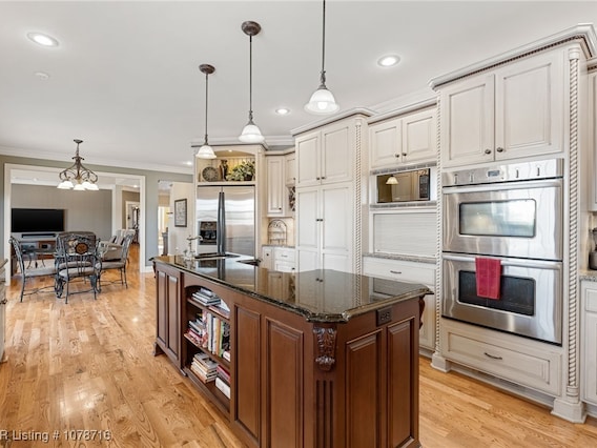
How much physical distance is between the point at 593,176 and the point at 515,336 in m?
1.24

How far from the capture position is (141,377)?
8.43 ft

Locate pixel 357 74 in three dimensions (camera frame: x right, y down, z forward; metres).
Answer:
(0.56, -1.44, 3.09)

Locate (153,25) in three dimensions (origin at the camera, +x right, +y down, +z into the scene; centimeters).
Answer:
(-106, -146, 230)

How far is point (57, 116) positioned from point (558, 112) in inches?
210

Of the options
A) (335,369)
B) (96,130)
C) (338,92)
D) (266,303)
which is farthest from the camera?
(96,130)

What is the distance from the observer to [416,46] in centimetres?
264

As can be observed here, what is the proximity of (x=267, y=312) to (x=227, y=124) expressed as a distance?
371 centimetres

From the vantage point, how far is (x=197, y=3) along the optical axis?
2.09 meters

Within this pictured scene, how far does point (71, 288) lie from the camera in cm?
576

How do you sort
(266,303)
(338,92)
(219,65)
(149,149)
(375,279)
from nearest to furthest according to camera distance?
(266,303), (375,279), (219,65), (338,92), (149,149)

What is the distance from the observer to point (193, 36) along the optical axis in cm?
244

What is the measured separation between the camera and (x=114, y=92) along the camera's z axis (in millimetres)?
3401

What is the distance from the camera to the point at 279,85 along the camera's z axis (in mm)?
3343

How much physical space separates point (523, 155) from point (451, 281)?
1064 millimetres

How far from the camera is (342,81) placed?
3.24 m

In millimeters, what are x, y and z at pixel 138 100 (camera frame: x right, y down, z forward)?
(-1883, -1448, 3656)

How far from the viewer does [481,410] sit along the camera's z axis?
7.24ft

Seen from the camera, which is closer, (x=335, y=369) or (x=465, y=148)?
(x=335, y=369)

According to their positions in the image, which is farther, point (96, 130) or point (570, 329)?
point (96, 130)

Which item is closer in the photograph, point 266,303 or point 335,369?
point 335,369

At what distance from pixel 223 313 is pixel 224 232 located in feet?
9.97

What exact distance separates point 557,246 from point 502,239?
0.31 m
